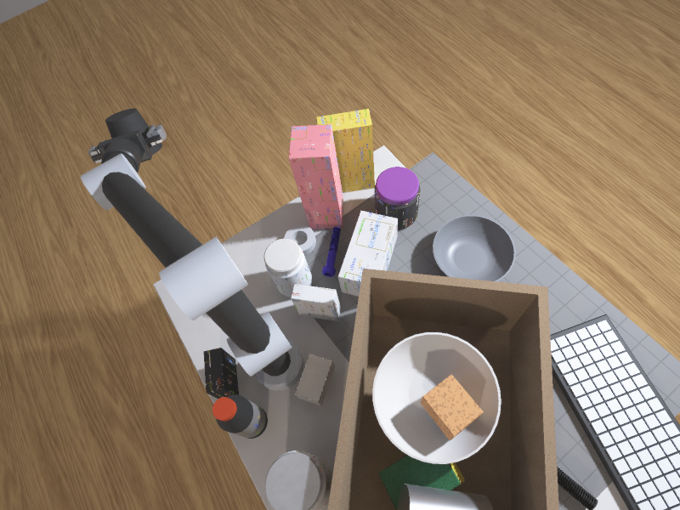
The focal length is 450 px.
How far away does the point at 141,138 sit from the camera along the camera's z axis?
0.842 m

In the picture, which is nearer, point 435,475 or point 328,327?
point 435,475

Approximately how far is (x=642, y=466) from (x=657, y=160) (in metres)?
1.705

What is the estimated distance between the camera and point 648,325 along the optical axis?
1.608 meters

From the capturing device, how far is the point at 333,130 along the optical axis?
77.5cm

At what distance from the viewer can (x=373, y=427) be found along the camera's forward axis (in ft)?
2.377

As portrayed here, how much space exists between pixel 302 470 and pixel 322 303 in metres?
0.255

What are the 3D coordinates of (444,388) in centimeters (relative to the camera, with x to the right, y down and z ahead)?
(14.2, 18.2, 61.7)

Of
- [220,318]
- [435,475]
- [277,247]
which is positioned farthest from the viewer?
[277,247]

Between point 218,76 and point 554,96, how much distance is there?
5.574 ft

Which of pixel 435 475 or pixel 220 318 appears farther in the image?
pixel 435 475

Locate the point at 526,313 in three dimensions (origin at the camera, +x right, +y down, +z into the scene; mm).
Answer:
(279, 87, 676)

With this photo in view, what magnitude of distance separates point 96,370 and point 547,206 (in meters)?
1.909

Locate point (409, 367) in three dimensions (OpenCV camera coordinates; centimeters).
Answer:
(10.4, 17.0, 68.0)

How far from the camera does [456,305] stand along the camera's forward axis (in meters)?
0.709

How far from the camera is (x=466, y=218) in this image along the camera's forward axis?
842mm

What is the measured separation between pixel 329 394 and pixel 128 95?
226.6 cm

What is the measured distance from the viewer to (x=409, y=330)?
2.596ft

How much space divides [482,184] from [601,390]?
4.449 feet

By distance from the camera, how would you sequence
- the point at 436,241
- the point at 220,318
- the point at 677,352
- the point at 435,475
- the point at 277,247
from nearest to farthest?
the point at 220,318, the point at 435,475, the point at 277,247, the point at 436,241, the point at 677,352

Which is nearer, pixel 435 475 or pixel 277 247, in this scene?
pixel 435 475

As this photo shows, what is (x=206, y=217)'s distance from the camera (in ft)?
6.578

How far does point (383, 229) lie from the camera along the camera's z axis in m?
0.809
